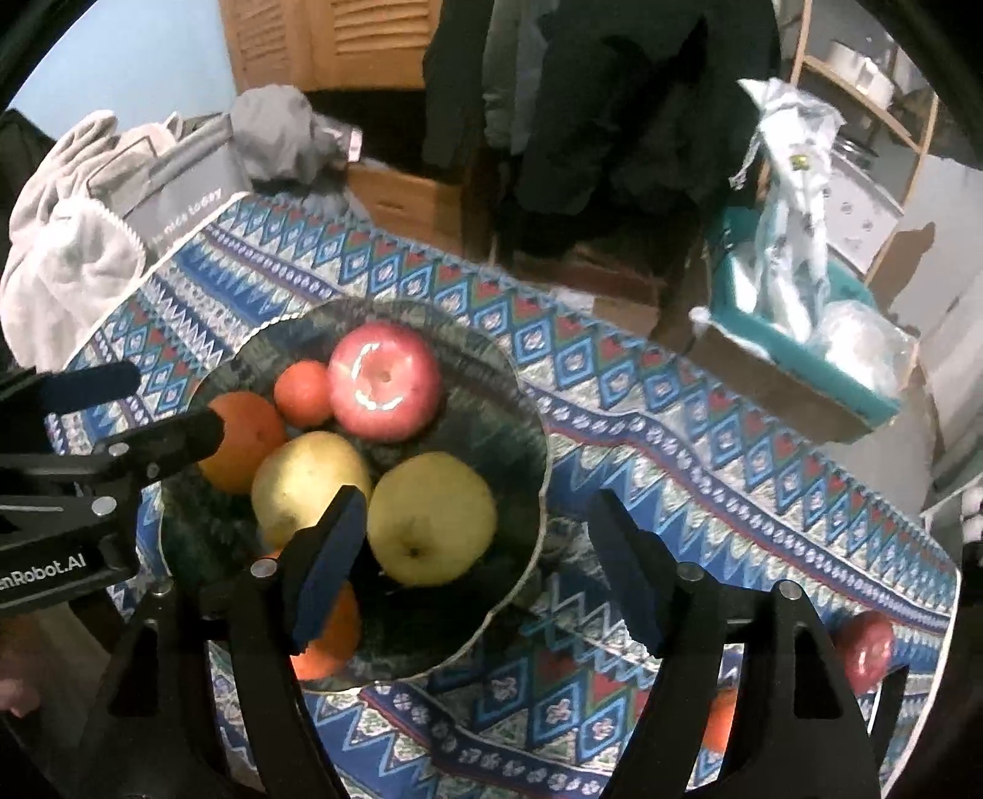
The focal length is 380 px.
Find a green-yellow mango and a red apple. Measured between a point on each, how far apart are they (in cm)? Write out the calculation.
Green-yellow mango: pixel (430, 520), depth ≈ 16.0 cm
Red apple: pixel (386, 385), depth ≈ 20.7 cm
Gap in the image plane ≈ 6.8 cm
Depth gap = 20.7 - 16.0 = 4.7 cm
Total distance = sqrt(gap in the image plane^2 + depth gap^2) = sqrt(6.8^2 + 4.7^2) = 8.3 cm
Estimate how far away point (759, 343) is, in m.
0.343
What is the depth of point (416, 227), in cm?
77.7
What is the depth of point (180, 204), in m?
0.343
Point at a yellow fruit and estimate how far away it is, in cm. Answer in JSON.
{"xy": [308, 486], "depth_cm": 16.7}
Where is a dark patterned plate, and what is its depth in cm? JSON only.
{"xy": [523, 431], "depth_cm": 20.9}
